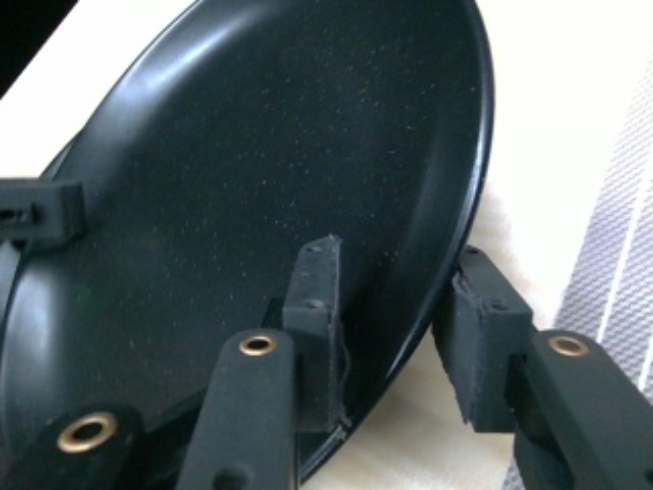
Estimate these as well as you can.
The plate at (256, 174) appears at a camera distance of 18.1 cm.
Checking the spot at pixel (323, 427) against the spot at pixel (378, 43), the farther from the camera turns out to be the spot at pixel (378, 43).
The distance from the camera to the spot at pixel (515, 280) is 14.6 cm.
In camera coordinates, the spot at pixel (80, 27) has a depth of 42.3 cm.
